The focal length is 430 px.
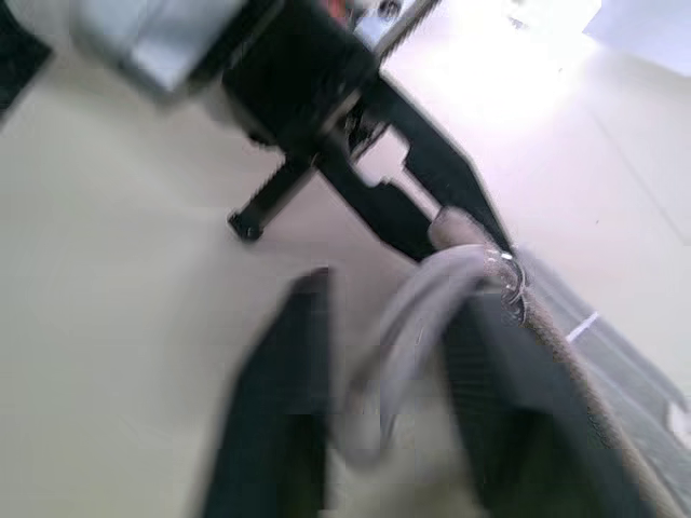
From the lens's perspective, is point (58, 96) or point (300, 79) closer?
point (300, 79)

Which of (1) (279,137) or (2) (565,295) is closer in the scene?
(1) (279,137)

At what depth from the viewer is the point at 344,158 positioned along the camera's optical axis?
12.9 centimetres

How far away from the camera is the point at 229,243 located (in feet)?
0.504

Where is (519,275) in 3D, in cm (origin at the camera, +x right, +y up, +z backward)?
(4.4, -0.4, -10.5)

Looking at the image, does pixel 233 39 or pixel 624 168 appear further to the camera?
pixel 624 168

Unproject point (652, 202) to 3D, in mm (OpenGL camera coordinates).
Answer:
(218, 40, -295)

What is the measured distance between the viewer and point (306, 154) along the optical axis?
12.8cm

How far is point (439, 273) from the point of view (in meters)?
0.085

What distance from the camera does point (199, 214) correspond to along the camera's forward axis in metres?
0.158

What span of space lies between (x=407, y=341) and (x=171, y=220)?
0.108 metres

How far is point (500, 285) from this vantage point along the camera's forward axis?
0.088 meters

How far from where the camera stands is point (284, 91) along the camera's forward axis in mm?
110

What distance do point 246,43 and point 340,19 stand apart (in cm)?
2.4

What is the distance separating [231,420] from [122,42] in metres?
0.076

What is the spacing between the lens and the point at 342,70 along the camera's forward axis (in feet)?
0.357

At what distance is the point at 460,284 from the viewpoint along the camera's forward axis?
0.081 metres

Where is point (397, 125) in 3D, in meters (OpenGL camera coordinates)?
(0.017, 0.039, -0.126)

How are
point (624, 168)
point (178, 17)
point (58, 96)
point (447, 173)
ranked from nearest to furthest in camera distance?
1. point (178, 17)
2. point (447, 173)
3. point (58, 96)
4. point (624, 168)

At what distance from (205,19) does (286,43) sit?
0.021m

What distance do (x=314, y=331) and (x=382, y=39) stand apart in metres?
0.092

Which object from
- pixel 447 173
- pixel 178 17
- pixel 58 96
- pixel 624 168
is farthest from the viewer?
pixel 624 168

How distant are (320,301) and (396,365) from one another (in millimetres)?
19
